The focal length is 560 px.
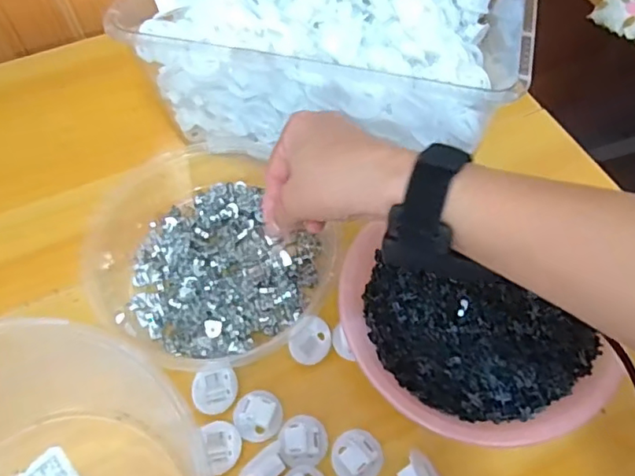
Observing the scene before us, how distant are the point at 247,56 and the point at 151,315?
0.204 m

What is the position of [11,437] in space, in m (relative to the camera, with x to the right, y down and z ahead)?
(-0.201, 0.130, 0.379)

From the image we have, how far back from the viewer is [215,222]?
1.502ft

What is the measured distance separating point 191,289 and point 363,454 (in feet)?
0.562

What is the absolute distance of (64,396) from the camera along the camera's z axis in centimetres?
38.3

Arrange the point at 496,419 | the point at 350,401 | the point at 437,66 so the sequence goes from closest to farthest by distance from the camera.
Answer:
the point at 496,419 < the point at 350,401 < the point at 437,66

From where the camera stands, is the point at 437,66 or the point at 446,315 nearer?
the point at 446,315

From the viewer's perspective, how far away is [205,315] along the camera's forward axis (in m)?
0.417

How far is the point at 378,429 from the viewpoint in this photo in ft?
1.278

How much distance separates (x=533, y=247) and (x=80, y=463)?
31.4 cm

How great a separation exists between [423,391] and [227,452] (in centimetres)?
13.3

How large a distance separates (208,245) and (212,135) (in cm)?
10.5

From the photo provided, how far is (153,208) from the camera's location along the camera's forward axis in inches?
19.67

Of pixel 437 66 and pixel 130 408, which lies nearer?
pixel 130 408

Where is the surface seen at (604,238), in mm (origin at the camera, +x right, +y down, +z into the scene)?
(122, 0, 236)

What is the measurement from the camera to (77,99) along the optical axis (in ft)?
1.807

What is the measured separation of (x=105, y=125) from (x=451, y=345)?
384 millimetres

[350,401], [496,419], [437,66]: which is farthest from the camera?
[437,66]

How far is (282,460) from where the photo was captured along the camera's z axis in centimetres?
36.8

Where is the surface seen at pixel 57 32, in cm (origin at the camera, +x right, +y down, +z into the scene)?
(-29.2, -23.1, 61.6)

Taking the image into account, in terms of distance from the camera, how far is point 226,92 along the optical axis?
42.8cm

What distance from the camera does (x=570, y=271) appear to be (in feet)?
0.832

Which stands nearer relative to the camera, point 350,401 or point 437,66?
point 350,401
